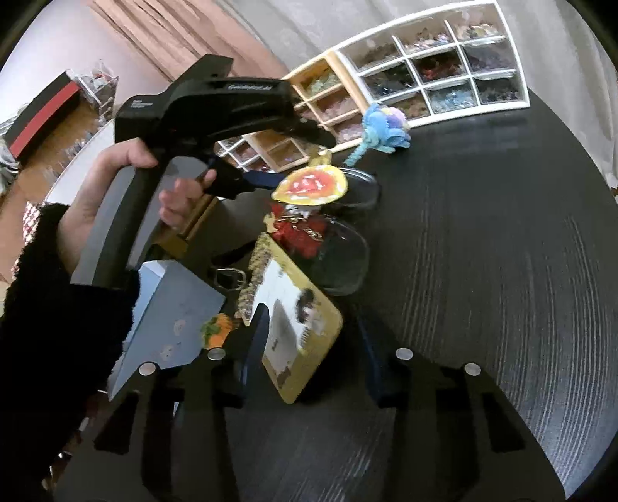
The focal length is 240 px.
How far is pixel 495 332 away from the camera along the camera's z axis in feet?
0.27

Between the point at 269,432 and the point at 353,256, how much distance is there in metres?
0.13

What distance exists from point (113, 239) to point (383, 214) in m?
0.19

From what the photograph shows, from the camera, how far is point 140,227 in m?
0.12

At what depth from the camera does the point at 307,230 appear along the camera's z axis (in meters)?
0.17

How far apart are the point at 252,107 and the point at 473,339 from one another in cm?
18.4

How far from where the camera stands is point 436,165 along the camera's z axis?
168 millimetres

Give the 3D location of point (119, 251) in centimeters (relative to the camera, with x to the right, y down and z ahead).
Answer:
(-11.3, 0.1, 10.8)

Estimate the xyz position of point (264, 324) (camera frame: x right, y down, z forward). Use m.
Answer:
(-0.021, 0.034, 0.104)

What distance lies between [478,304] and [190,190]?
189 mm

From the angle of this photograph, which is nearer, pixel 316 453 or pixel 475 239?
pixel 316 453

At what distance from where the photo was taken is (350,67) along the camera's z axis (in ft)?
0.62

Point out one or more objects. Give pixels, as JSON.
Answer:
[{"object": "yellow card", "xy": [304, 328]}]

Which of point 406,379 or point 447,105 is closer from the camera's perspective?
point 406,379

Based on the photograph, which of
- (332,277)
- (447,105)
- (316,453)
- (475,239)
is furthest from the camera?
(447,105)

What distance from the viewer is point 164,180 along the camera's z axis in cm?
13.5

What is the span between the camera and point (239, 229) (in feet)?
1.05

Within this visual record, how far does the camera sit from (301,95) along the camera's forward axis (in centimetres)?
23.9
